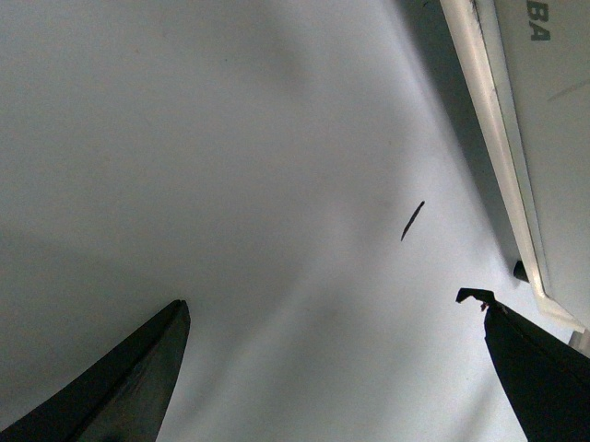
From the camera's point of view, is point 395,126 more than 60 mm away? yes
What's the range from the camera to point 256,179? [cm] 10.6 cm
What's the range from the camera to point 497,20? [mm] 97 mm
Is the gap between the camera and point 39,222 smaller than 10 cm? yes
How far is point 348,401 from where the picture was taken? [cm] 17.8 cm
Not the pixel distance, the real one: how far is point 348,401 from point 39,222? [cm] 15.6 cm
